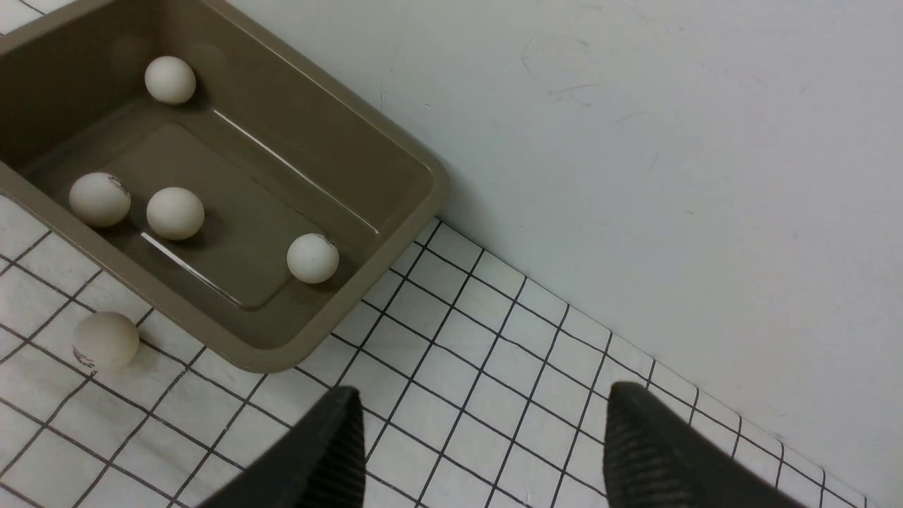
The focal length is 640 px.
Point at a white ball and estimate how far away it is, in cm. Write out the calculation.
Location: (312, 258)
Opposite edges: (292, 242), (331, 275)
Size in pixels = √((331 - 292)² + (275 - 242)²) = 51 px
Physical size ≈ 3.9 cm
Depth = focal length · physical size / size in pixels = 640 · 3.9 / 51 = 48.9 cm
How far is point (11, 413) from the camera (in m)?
0.412
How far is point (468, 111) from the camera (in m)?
0.497
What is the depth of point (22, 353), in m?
0.432
